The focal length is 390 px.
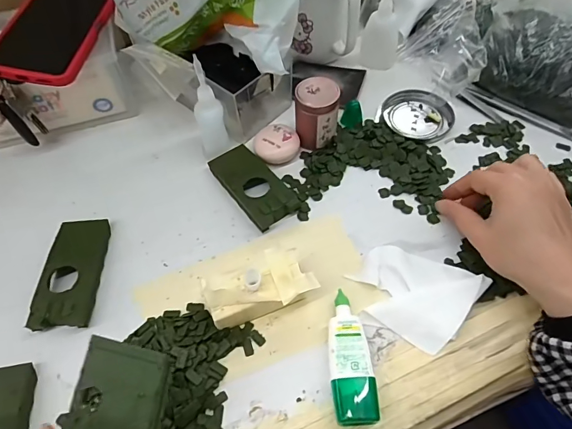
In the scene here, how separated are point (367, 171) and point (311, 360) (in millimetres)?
203

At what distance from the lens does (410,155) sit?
1.365 ft

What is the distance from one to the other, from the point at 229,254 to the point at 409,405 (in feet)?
0.64

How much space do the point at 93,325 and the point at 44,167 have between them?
8.25 inches

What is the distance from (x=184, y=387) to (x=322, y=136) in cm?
27.1

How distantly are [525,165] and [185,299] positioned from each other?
1.035 ft

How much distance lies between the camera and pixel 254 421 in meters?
0.29

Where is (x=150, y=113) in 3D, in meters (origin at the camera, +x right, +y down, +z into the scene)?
(-0.166, -0.123, 0.479)

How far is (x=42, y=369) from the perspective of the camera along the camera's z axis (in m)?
0.32

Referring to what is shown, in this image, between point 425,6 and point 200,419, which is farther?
point 425,6

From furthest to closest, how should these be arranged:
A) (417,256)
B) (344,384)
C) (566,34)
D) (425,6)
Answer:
(425,6) → (566,34) → (417,256) → (344,384)

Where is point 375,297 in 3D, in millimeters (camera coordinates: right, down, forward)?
(77, 71, 338)

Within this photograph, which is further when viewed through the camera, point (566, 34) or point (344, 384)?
point (566, 34)

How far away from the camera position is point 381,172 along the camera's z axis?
41.2 centimetres

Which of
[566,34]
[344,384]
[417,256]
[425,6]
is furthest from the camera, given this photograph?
[425,6]

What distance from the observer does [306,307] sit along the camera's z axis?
33.6cm

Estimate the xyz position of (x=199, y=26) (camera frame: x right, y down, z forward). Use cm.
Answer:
(-9.7, -21.2, 44.1)

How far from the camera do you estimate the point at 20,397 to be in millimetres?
293

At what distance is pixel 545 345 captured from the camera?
28.2 centimetres

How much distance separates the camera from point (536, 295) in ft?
0.95

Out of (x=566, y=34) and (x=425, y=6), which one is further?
(x=425, y=6)

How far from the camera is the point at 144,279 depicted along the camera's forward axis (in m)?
0.36

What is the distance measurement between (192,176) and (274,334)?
0.623 feet
